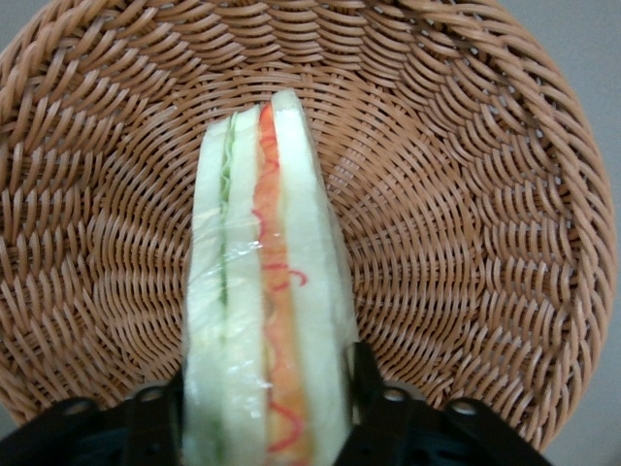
shallower of the basket weave at pixel (466,244) and the spot at (464,96):
The spot at (464,96)
nearer the camera, the sandwich at pixel (267,311) or the spot at (149,449):
The spot at (149,449)
viewer distance to the spot at (176,413):
112 millimetres
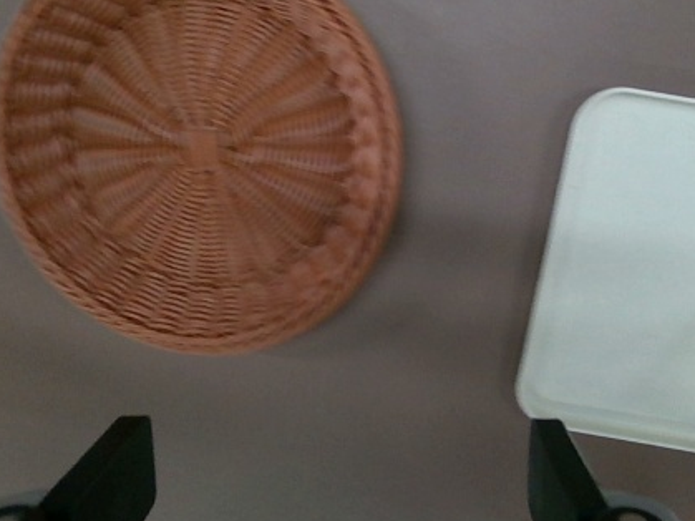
viewer distance to the basket at pixel (198,138):
484 millimetres
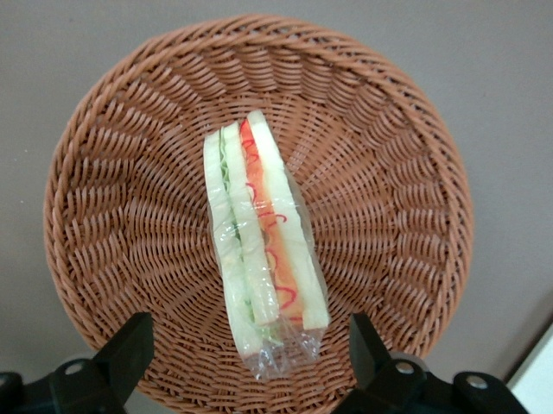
viewer distance to the spot at (538,383):
303 millimetres
